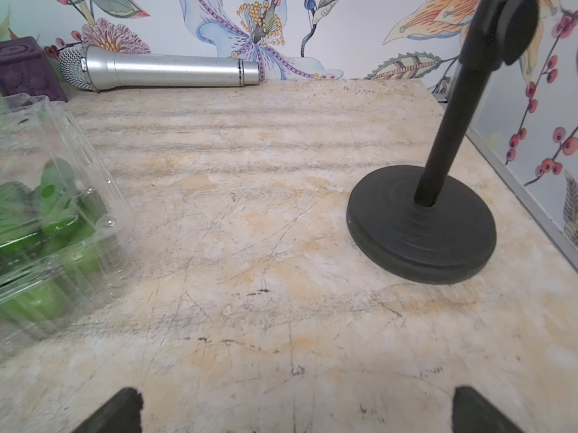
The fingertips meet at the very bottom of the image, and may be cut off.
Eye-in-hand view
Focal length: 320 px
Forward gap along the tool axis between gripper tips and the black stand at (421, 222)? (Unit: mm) 159 millimetres
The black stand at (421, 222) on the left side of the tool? no
